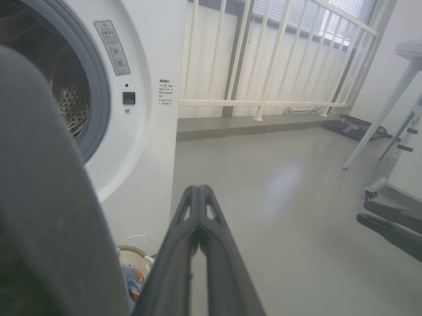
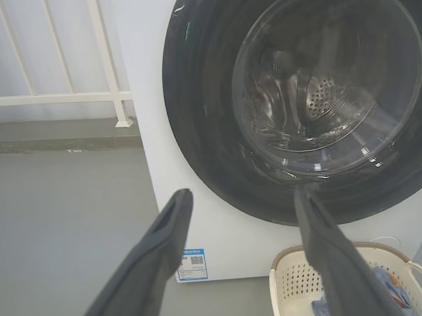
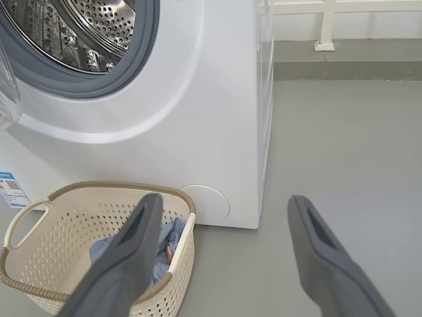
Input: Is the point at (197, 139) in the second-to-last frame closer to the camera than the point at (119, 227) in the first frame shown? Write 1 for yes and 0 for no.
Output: 1
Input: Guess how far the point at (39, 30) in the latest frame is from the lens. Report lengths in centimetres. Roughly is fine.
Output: 53cm
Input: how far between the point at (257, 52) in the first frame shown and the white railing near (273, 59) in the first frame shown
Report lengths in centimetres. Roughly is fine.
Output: 13cm
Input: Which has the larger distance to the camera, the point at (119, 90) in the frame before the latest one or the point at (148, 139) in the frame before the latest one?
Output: the point at (119, 90) in the frame before the latest one
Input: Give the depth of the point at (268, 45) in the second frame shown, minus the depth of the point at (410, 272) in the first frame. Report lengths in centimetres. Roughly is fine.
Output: -33cm
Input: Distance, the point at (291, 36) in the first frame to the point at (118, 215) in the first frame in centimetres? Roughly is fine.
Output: 159cm
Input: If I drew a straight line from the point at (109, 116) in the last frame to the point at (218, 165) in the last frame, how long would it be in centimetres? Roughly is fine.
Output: 20cm
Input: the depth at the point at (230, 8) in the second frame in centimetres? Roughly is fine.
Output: 31cm
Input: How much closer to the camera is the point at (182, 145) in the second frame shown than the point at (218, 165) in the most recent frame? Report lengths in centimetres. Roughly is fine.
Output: 12cm
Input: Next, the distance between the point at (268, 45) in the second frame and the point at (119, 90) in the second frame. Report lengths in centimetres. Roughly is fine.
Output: 92cm
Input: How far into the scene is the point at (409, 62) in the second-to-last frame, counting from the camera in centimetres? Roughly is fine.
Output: 34cm
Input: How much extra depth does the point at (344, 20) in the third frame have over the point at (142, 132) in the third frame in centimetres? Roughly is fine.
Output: 60cm
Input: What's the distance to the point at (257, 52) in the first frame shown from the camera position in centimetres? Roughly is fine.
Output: 143cm
